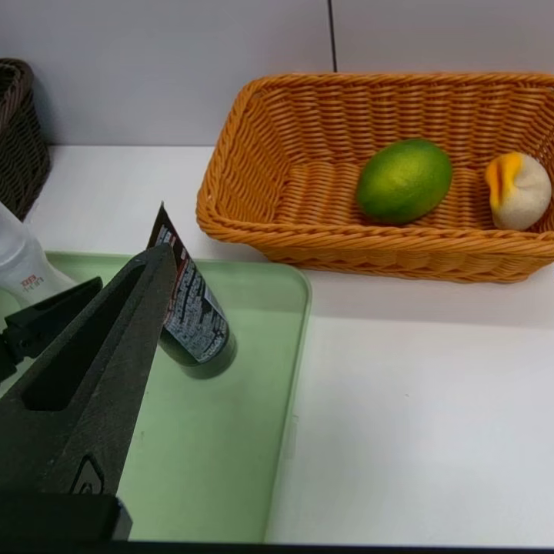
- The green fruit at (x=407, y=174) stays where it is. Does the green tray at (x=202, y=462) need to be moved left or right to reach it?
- right
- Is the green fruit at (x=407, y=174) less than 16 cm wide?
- yes
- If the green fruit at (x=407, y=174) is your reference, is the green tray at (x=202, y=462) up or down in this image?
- down
